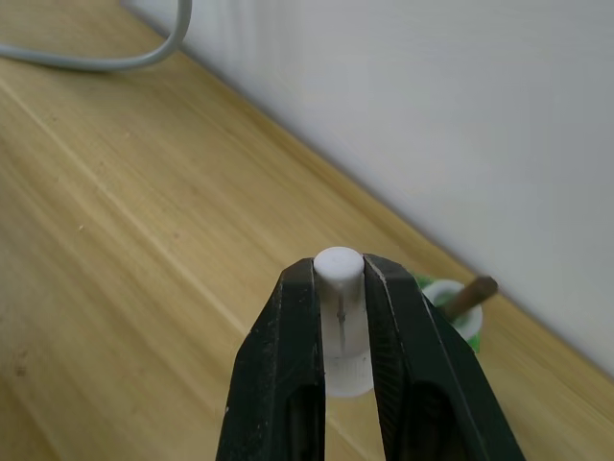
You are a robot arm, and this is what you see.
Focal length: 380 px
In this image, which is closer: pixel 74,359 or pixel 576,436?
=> pixel 74,359
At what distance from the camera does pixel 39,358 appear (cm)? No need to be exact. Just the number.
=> 19
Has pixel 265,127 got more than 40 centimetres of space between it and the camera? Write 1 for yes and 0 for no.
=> 0
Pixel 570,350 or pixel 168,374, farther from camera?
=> pixel 570,350
